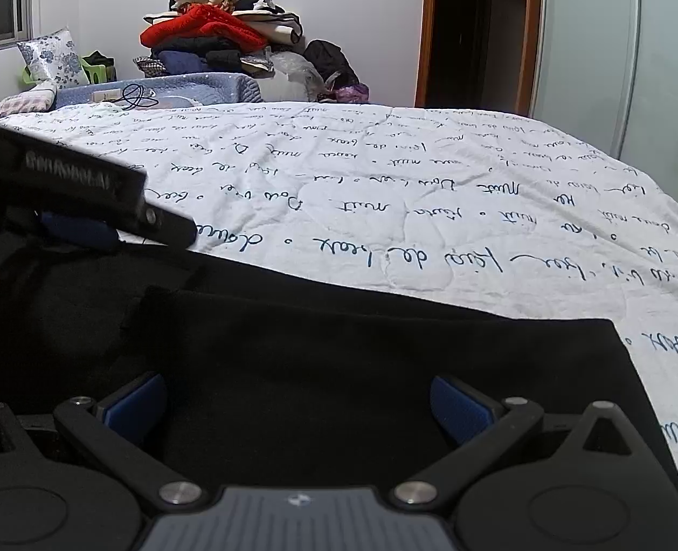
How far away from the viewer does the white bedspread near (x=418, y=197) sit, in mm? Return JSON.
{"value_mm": 314}
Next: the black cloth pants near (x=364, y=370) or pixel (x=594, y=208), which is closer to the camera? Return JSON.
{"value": "black cloth pants near (x=364, y=370)"}
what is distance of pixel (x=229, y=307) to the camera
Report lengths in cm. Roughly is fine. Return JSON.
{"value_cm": 16}
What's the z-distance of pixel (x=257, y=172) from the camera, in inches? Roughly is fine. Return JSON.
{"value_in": 14}
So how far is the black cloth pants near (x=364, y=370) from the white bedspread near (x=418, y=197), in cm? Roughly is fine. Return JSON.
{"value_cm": 20}
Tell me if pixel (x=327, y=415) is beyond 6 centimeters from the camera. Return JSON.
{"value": true}
